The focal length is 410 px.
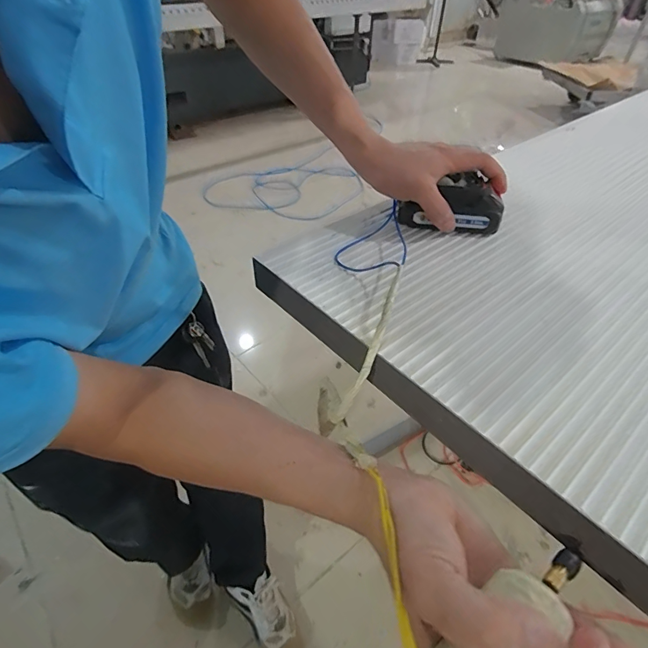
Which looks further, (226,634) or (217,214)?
(217,214)

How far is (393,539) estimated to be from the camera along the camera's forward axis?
0.763 feet

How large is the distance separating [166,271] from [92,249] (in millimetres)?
275

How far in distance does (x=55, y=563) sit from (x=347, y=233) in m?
1.19

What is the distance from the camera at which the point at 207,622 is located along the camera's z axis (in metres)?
1.01

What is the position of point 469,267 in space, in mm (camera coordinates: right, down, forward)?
(151, -58, 431)

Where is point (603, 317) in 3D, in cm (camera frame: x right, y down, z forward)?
(25.7, -0.6, 38.1)

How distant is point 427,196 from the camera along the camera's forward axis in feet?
1.44

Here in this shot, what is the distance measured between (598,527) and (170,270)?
1.774 ft

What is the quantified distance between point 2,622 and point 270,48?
1.39m

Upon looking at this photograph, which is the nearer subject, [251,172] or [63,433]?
[63,433]

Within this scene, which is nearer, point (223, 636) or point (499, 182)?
point (499, 182)

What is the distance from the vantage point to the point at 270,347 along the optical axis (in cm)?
170.5

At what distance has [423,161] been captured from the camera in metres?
0.44

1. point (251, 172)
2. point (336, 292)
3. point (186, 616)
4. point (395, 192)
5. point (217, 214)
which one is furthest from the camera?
point (251, 172)

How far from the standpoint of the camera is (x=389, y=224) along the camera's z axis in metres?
0.49

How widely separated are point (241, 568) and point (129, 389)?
0.79 metres

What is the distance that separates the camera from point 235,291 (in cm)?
197.4

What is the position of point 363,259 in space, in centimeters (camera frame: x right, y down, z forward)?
(4.2, -6.8, 43.9)

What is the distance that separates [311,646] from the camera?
987mm

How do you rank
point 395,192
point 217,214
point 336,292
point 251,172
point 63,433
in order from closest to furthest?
point 63,433 → point 336,292 → point 395,192 → point 217,214 → point 251,172

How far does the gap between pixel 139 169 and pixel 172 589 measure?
3.500 feet

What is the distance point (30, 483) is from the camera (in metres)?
0.56
